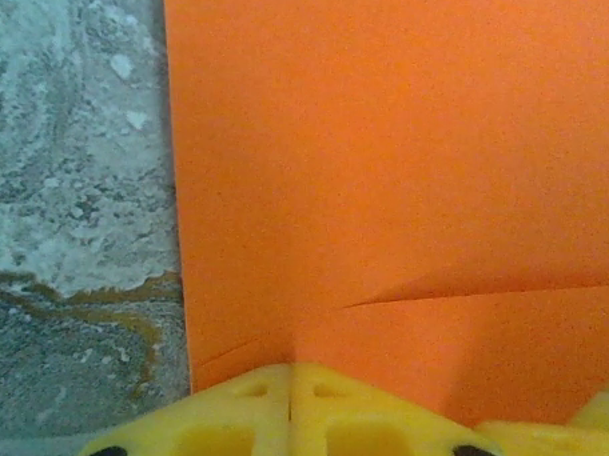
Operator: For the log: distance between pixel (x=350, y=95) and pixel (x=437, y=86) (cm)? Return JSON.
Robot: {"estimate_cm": 1.5}
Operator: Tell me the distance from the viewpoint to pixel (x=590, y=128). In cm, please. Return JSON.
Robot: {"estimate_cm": 9.2}
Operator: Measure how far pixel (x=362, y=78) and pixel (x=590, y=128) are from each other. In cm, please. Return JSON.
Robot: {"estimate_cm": 4.5}
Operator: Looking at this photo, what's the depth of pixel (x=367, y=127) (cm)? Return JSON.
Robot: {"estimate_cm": 7.9}
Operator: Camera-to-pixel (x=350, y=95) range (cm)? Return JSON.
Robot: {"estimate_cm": 7.6}
